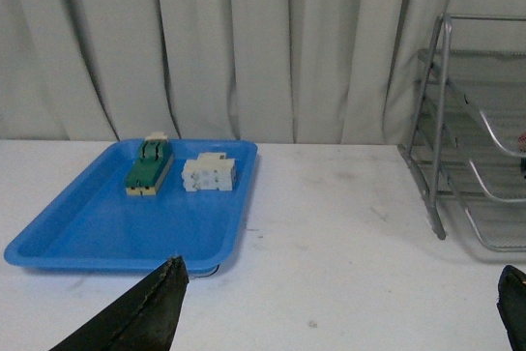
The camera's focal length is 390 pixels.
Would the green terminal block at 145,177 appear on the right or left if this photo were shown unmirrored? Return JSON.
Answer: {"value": "left"}
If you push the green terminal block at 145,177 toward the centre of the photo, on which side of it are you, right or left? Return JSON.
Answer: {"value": "left"}
